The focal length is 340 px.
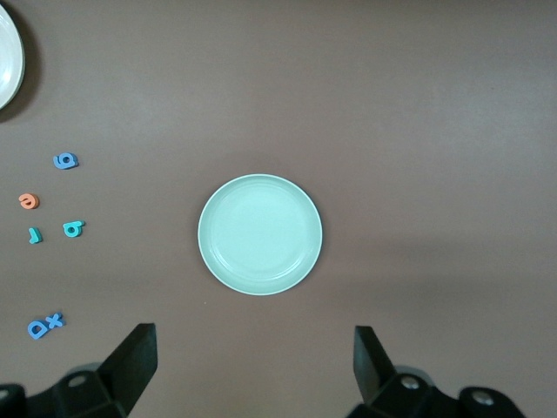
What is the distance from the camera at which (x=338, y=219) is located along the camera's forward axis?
0.56 metres

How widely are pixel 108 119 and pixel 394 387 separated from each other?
0.57 metres

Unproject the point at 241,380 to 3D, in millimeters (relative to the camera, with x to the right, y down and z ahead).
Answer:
(-70, 306, 601)

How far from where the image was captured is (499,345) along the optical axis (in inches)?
23.17

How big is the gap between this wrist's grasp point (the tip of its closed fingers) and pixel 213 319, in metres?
0.45

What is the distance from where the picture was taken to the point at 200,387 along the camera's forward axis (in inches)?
23.78

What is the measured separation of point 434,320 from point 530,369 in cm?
19.9

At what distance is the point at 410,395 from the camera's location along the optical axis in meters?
0.10

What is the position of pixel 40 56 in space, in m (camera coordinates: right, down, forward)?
(-0.379, -0.243, 0.526)

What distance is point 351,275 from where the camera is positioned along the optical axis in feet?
1.88

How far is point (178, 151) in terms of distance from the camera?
0.55m

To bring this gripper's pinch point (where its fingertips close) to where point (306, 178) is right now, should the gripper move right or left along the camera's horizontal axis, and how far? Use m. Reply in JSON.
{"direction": "right", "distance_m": 0.053}

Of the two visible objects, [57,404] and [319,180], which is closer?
[57,404]

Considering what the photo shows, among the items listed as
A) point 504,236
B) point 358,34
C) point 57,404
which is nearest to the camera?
point 57,404

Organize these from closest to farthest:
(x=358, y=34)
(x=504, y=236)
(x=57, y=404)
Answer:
(x=57, y=404) → (x=358, y=34) → (x=504, y=236)

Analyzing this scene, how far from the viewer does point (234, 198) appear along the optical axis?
21.60 inches

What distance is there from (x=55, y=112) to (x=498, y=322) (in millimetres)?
825

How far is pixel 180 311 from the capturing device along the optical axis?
585mm

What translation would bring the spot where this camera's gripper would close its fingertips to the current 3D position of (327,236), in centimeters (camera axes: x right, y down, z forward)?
(8.9, -1.6, 40.0)

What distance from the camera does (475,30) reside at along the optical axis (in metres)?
0.52

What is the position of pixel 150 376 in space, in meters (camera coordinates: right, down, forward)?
(-0.056, 0.072, 0.145)

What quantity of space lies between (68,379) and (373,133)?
51.6 centimetres

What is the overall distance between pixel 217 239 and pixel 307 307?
0.20 meters

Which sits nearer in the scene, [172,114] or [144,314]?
[172,114]

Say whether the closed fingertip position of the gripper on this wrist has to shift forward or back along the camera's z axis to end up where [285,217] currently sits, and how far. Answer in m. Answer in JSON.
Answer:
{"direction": "forward", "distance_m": 0.391}

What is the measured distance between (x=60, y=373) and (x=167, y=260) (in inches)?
11.59
